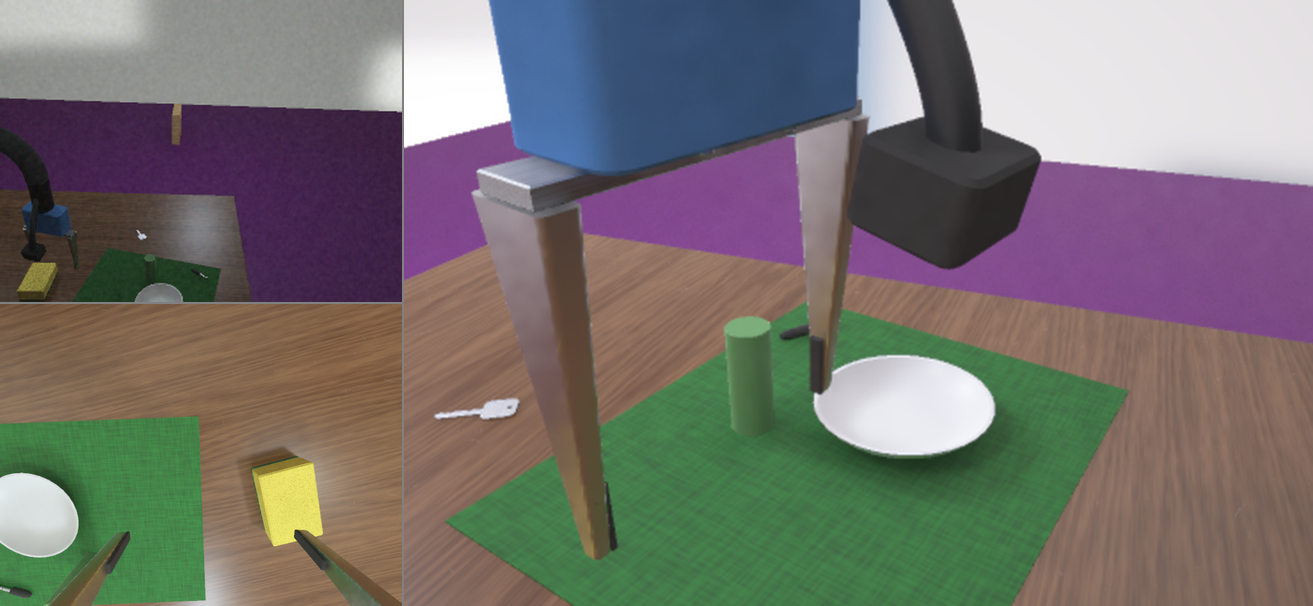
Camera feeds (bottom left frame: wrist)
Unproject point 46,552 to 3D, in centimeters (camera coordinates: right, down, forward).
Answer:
(-23.4, 14.8, 26.9)

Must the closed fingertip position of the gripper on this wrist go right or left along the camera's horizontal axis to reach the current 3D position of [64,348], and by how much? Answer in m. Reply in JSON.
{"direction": "left", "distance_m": 0.183}

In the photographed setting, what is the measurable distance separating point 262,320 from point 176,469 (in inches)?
8.92

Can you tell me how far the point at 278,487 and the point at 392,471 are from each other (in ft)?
0.64

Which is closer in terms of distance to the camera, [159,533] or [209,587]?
[159,533]

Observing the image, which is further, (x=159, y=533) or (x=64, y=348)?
(x=159, y=533)

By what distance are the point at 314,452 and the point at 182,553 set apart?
0.26 m

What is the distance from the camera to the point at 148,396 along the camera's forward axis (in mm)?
242

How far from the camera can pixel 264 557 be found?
0.30 metres

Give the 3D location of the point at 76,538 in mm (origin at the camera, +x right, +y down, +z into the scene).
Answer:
(-202, 135, 287)

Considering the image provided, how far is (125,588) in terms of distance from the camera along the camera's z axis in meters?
0.31

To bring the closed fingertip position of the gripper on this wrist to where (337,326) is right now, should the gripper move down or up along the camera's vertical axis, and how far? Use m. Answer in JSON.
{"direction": "up", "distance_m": 0.213}

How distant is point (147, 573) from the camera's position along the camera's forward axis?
30.4cm

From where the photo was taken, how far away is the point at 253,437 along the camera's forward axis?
0.840 feet

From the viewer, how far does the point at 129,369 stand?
235 millimetres

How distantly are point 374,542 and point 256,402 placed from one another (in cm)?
30.8

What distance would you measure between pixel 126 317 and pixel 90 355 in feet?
0.22

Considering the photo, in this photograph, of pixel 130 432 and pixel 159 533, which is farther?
pixel 159 533

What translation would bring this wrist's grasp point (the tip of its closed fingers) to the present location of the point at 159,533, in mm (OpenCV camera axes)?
(-74, 77, 176)

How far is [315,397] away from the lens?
0.804 feet

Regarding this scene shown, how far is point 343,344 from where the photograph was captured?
0.758 ft

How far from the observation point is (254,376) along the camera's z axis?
0.782ft

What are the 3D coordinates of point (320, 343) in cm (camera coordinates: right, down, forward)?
(15.4, -14.5, 23.0)

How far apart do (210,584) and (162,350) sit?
0.38 meters

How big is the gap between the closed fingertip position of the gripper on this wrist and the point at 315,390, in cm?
24.2
